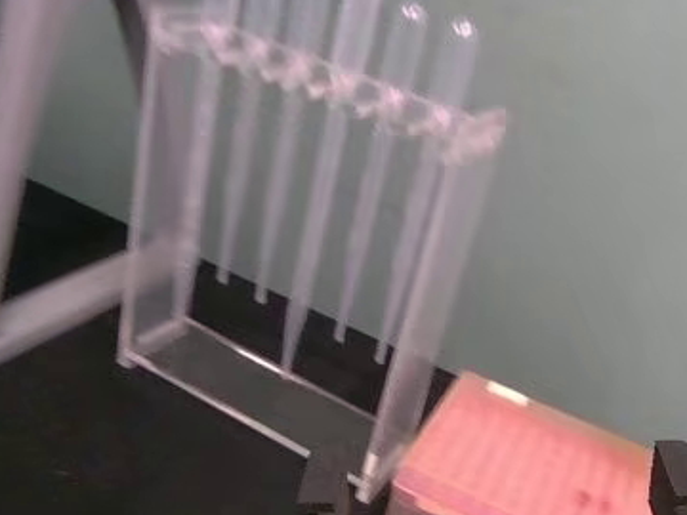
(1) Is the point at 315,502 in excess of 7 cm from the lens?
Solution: Yep.
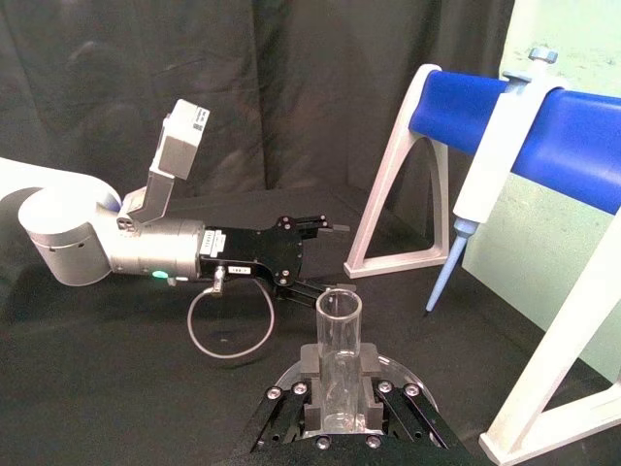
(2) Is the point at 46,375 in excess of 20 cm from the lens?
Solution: Yep.
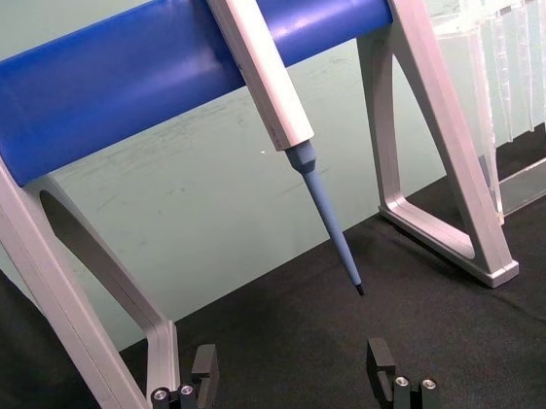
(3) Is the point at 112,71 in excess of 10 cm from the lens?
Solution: Yep.
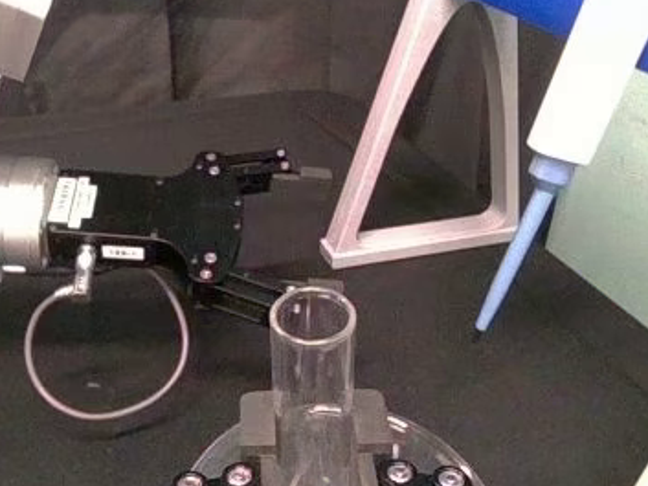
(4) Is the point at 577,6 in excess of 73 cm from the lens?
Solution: Nope.
